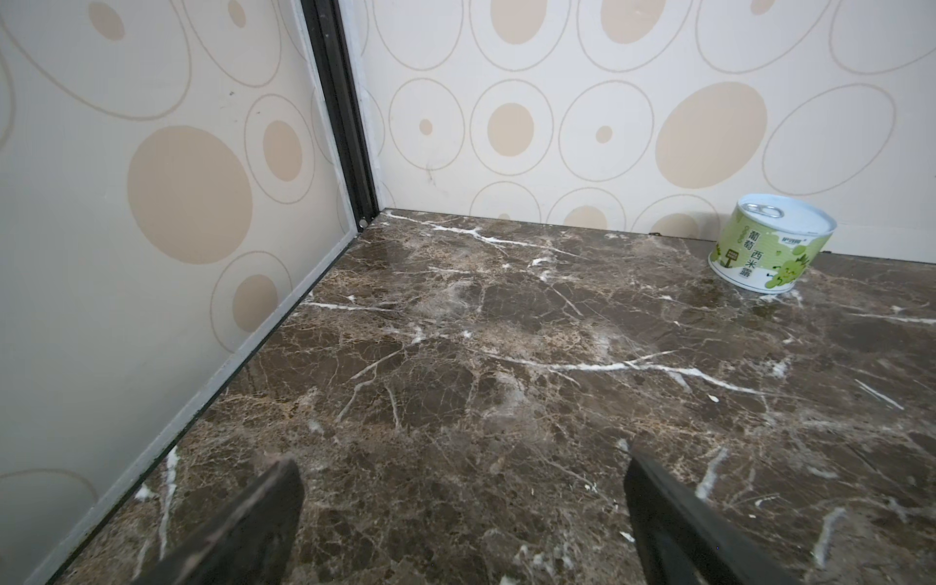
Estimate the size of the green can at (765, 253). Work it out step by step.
Actual span ≈ 9.4 cm
Edge pixels: (746, 289), (795, 199)
Span in pixels = √((795 - 746)² + (289 - 199)²) = 102 px
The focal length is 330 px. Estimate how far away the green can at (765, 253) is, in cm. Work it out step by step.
Distance from the camera = focal length · actual span / span in pixels = 330 · 9.4 / 102 = 30.4 cm
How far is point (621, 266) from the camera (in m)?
0.357
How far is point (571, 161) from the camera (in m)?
0.417
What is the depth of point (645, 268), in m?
0.352
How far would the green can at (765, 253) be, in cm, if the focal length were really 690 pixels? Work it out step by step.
Distance from the camera = focal length · actual span / span in pixels = 690 · 9.4 / 102 = 63.6 cm
